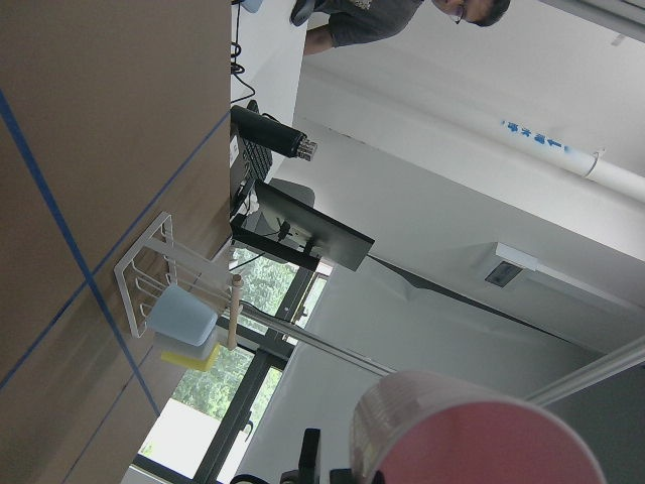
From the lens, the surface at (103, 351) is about 770 mm away.
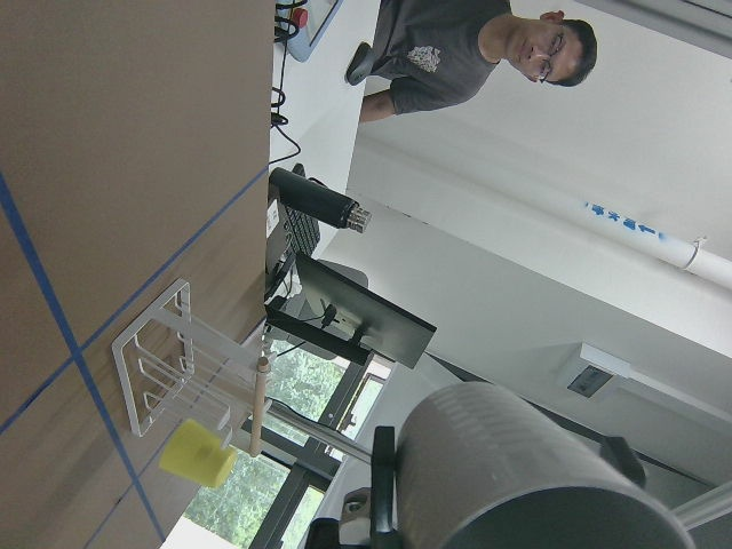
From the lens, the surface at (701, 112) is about 2283 mm away.
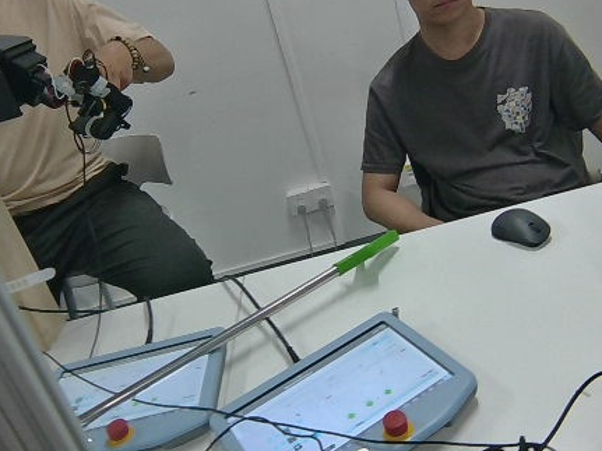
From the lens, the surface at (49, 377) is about 477 mm away.
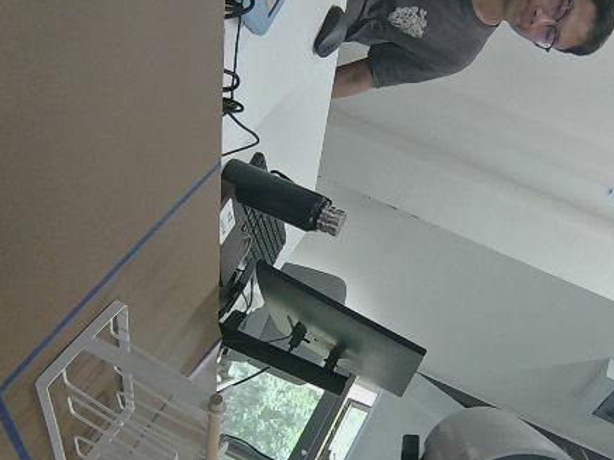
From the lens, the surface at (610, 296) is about 2288 mm away.
